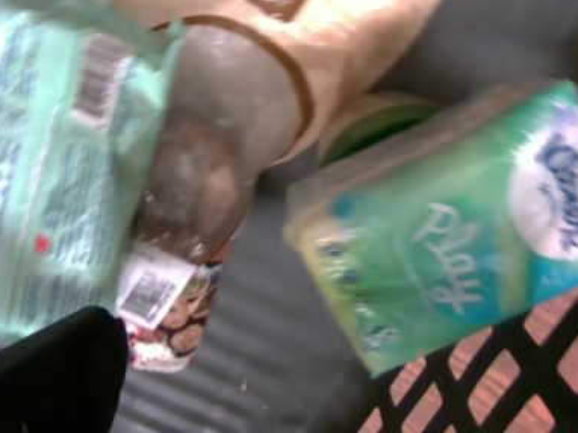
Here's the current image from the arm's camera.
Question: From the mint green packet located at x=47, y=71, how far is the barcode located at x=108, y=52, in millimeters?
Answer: It comes to 20 mm.

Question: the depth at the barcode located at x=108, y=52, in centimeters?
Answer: Looks like 15 cm.

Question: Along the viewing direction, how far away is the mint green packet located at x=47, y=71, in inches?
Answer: Roughly 6 in.

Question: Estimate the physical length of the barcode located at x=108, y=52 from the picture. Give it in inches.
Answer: It's about 1 in long.

